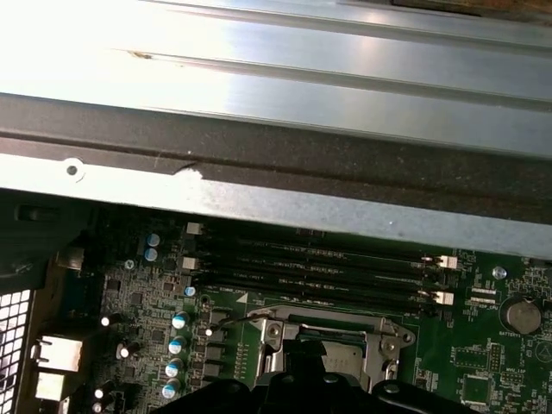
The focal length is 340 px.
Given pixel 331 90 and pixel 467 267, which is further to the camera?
pixel 331 90

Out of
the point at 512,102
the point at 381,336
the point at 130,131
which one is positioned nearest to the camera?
the point at 130,131

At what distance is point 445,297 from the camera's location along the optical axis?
0.191 metres

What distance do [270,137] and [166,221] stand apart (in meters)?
0.167

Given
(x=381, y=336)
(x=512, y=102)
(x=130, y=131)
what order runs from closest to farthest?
(x=130, y=131)
(x=381, y=336)
(x=512, y=102)

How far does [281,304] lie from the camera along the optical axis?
209 millimetres

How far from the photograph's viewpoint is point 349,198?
0.213 ft

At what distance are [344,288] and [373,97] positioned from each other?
0.136 m

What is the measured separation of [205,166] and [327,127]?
0.631ft

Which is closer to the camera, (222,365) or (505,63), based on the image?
(222,365)

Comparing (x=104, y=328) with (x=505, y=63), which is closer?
(x=104, y=328)

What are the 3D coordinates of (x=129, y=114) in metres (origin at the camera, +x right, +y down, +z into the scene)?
(-0.028, -0.019, 0.065)

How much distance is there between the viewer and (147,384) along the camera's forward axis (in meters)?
0.209

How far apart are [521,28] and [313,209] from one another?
10.90 inches

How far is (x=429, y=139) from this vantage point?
24.1 centimetres

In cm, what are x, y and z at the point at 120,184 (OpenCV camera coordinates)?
(-3.0, -0.5, 6.6)

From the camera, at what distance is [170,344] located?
0.662ft

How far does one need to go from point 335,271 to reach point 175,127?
6.44 inches

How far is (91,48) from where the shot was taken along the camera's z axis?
0.810 ft

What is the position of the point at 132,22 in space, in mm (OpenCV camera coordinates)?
(-105, -138, 246)

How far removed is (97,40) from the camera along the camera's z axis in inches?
9.71

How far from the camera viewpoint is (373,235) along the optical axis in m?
0.065

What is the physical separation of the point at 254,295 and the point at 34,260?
0.116 m
